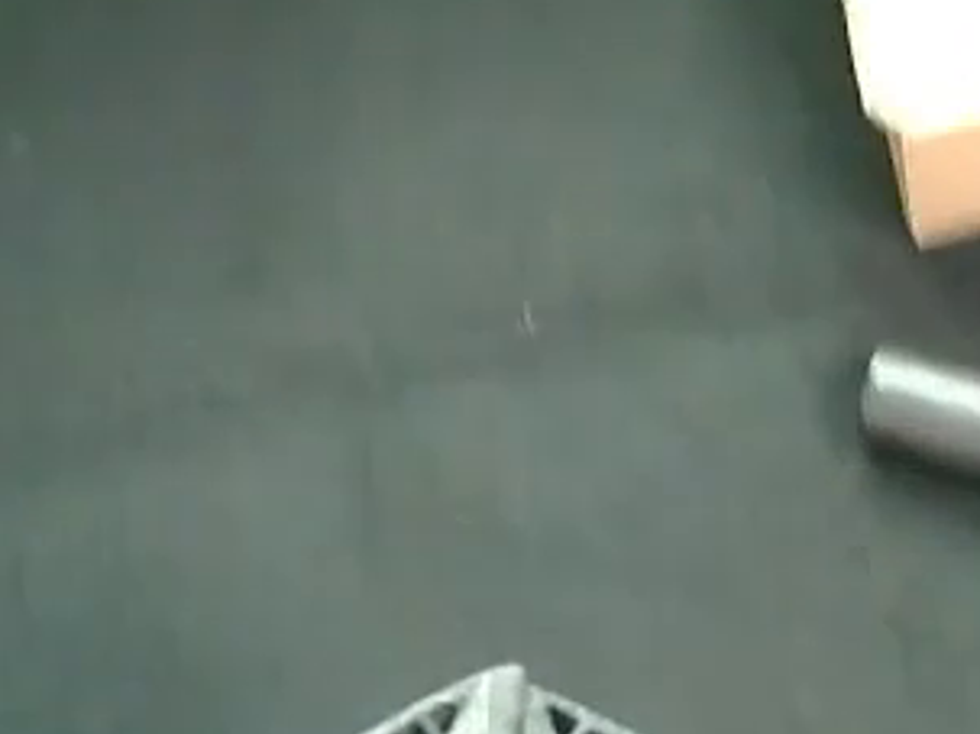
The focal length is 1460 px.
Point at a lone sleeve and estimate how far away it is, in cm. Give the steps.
Position in the image: (962, 418)
Endpoints: (948, 471), (975, 374)
Size in the image = √((975 − 948)² + (471 − 374)²) = 101 px
Actual size ≈ 1.8 cm
Distance from the camera = focal length × actual size ÷ size in the image = 1460 × 1.8 ÷ 101 = 26.0 cm
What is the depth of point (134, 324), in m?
0.304
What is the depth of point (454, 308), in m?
0.289
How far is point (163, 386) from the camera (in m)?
0.297
